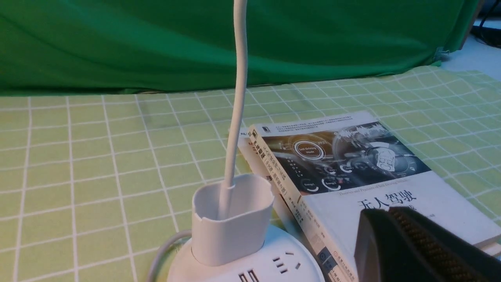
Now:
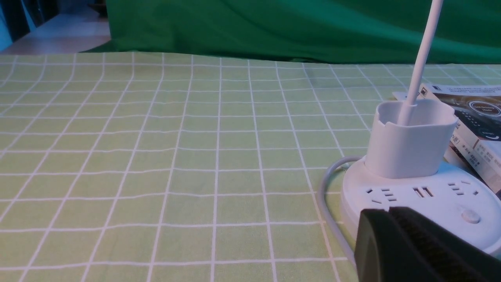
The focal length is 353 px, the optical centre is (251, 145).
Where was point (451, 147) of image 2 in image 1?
[281, 197]
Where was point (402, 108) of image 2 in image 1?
[221, 192]
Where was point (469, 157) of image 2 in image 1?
[294, 211]
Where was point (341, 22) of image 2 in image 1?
[171, 49]
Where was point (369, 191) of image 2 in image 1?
out of view
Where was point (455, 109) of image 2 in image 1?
[280, 157]
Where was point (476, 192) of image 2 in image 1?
[298, 265]
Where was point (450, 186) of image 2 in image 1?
[274, 262]
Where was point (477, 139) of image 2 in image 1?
[300, 195]
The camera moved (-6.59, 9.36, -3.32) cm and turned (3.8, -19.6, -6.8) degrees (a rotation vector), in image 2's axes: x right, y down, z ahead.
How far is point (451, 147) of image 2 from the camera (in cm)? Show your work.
Match in image 1: (281, 197)
Lens distortion: small
Without the rotation = (281, 197) rotated by (-3.8, 19.6, 6.8) degrees = (404, 239)
Shift in y = 239 − 147 = 92 px
Pixels from centre = 239 − 145 = 94 px
Depth = (focal length × move down − pixels from centre × move ahead) / shift = (353 × 9.36 − 94 × (-3.32)) / 92 = (3304.08 − (-312.08)) / 92 = 3616.16 / 92 = 39.3 cm
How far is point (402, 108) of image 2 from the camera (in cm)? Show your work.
Match in image 1: (221, 192)
Lens distortion: small
Without the rotation = (221, 192) rotated by (-3.8, 19.6, 6.8) degrees = (337, 221)
Shift in y = 221 − 108 = 113 px
Pixels from centre = 221 − 145 = 76 px
Depth = (focal length × move down − pixels from centre × move ahead) / shift = (353 × 9.36 − 76 × (-3.32)) / 113 = (3304.08 − (-252.32)) / 113 = 3556.4 / 113 = 31.5 cm
